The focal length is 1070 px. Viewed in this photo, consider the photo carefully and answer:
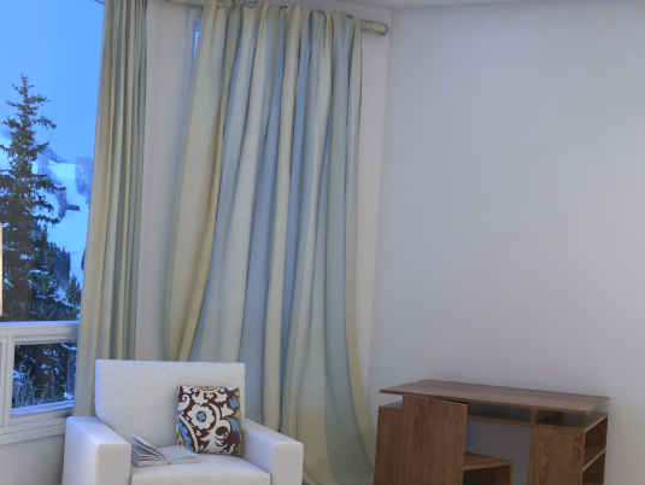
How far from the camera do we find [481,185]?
5.43m

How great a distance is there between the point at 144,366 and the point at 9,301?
0.63m

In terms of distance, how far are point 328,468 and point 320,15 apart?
2274mm

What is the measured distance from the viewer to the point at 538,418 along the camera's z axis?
4.60m

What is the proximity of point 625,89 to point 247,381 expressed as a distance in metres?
2.29

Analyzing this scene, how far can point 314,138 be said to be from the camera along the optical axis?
536cm

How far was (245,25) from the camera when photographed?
17.3ft

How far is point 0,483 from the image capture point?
4.20 metres

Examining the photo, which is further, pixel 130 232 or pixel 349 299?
pixel 349 299

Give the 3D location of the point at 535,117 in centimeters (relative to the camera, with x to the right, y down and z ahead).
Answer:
(104, -61, 535)

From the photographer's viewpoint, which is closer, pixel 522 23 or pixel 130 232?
pixel 130 232

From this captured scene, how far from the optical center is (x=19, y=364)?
4.32m

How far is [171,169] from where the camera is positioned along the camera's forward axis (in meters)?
5.23

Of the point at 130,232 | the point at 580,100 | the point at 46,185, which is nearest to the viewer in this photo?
the point at 46,185

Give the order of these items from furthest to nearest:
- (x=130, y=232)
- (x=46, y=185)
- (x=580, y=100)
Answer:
(x=580, y=100), (x=130, y=232), (x=46, y=185)

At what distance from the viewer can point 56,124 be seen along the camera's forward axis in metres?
4.60

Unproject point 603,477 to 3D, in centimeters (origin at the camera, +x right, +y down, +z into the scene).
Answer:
(133, 112, 509)

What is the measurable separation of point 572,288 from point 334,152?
134 cm

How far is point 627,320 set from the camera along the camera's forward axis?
513cm

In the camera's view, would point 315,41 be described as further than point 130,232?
Yes

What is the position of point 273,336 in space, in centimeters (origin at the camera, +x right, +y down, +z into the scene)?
(-24, 46, 525)

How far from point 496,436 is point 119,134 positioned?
2356 mm

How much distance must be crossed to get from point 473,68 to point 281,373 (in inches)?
71.4
